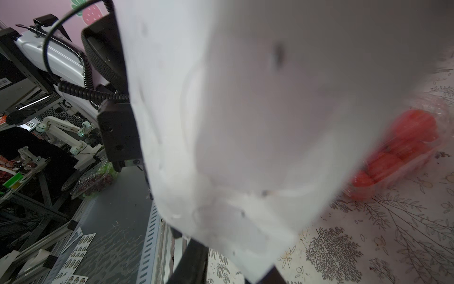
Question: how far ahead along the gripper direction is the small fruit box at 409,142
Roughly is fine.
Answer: Close to 118 millimeters.

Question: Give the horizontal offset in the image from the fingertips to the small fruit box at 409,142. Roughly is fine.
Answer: For the small fruit box at 409,142: 234 millimeters to the right.

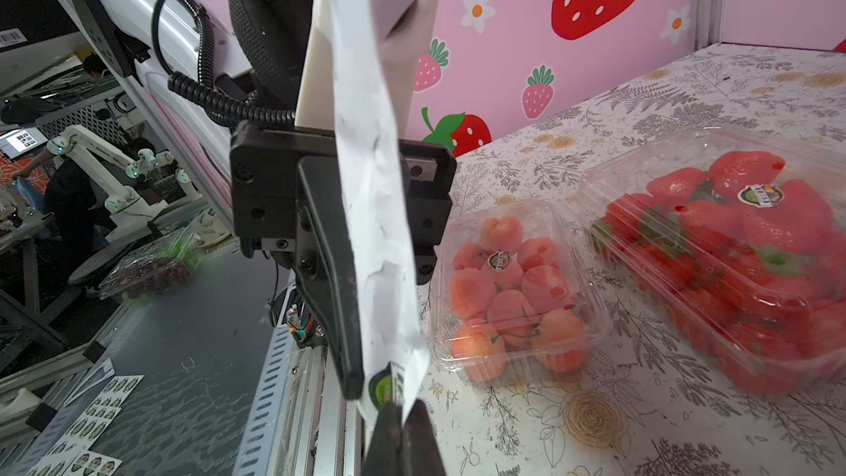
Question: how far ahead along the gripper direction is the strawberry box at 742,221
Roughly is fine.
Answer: Close to 158 millimeters.

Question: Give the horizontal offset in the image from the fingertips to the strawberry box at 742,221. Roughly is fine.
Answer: For the strawberry box at 742,221: 244 millimeters to the right.

